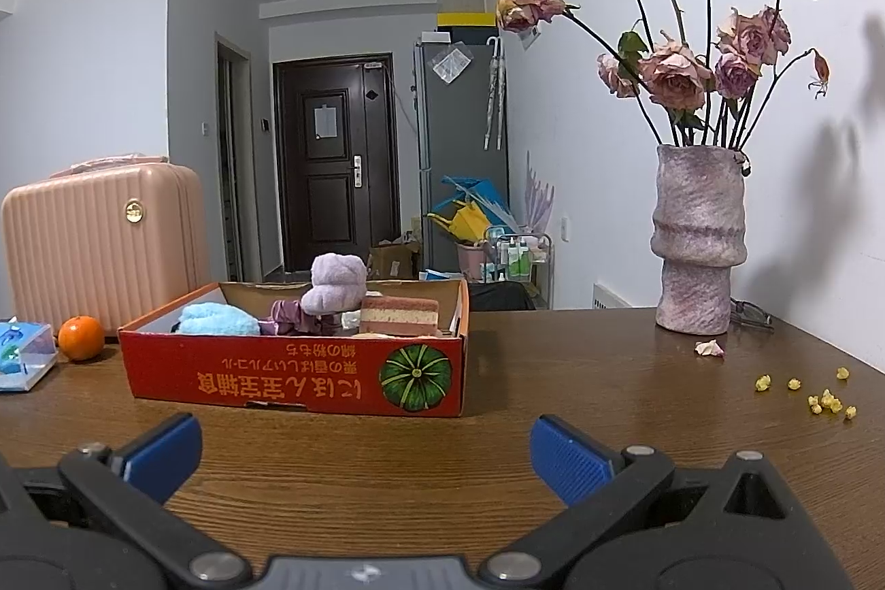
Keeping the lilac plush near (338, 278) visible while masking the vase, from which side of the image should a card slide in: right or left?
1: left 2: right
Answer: 2
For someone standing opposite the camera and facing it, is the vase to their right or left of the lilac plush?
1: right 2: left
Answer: 2
